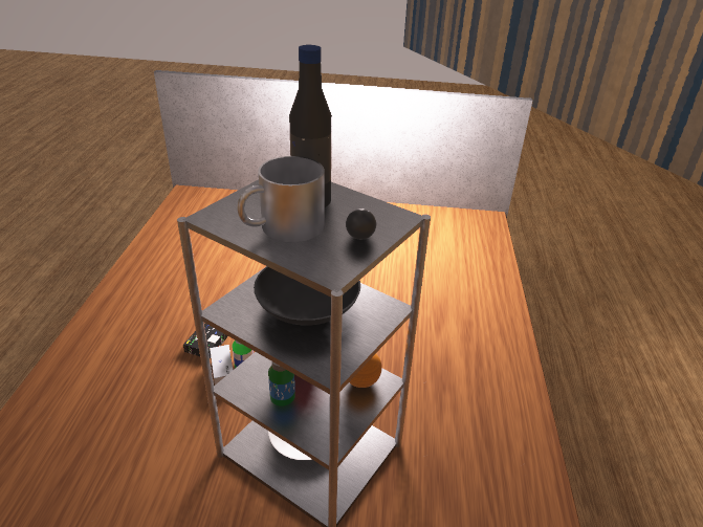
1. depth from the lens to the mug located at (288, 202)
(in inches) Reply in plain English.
28.9 inches.
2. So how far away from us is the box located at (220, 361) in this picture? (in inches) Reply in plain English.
The box located at (220, 361) sits about 50.0 inches away.
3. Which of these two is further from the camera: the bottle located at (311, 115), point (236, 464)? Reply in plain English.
Farther: point (236, 464)
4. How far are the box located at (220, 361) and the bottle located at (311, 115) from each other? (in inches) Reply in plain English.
Around 27.8 inches.
